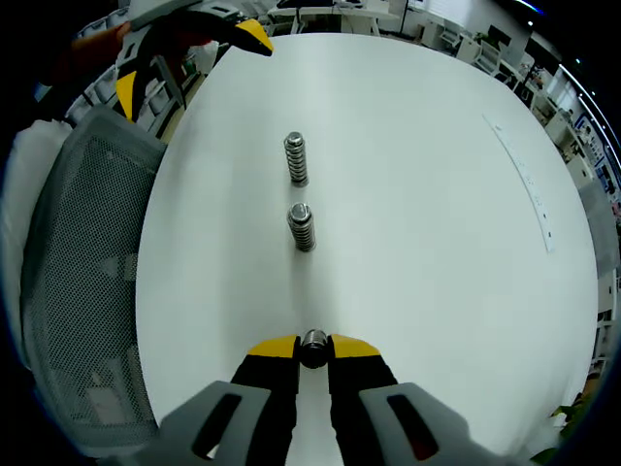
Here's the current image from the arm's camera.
Distance of the held pin at (312, 342) from camera < 9 inches?

yes

Guess how far the spot at (285, 335) is from the lens. Answer in a sentence.

The distance from the camera to the spot at (285, 335) is 6 inches.

In three-dimensional space, how far apart are the spot at (189, 293) and the spot at (237, 140)? Answer in a sentence.

The spot at (237, 140) lies at a distance from the spot at (189, 293) of about 7 inches.

What's the distance from my viewpoint to the spot at (189, 293)? Answer in a sentence.

From the viewpoint of this photo, the spot at (189, 293) is 6 inches away.

depth of the spot at (260, 350)
Answer in a sentence.

Relative to the camera, the spot at (260, 350) sits at a depth of 3 inches.

Which sits further from the lens, the spot at (237, 140) or the spot at (410, 364)? Answer in a sentence.

Of the spot at (410, 364) and the spot at (237, 140), the more remote from the camera is the spot at (237, 140).

